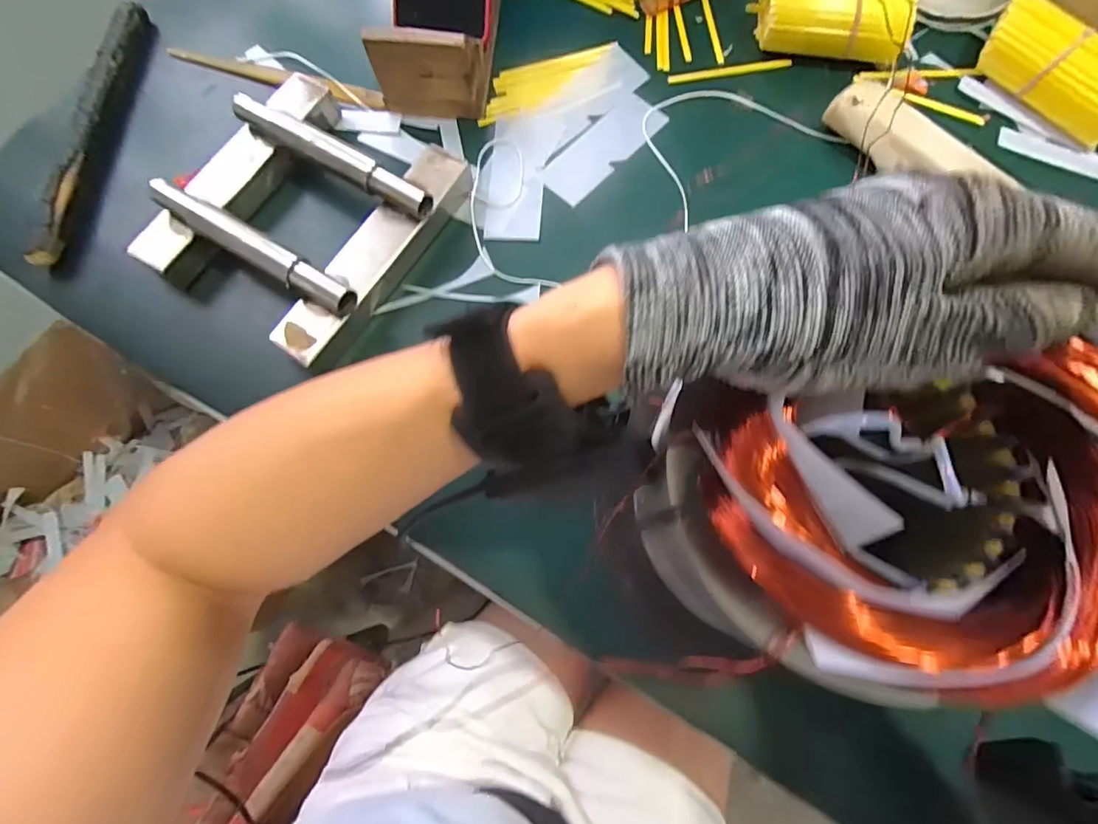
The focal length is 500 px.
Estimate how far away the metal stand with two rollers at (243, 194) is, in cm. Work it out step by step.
Endpoints: (435, 146), (274, 344)
Real span ~ 19.5 cm
Apparent span = sqrt((435 - 274)**2 + (344 - 146)**2) = 255 px
Depth = focal length * real span / apparent span = 500 * 19.5 / 255 = 38.2 cm
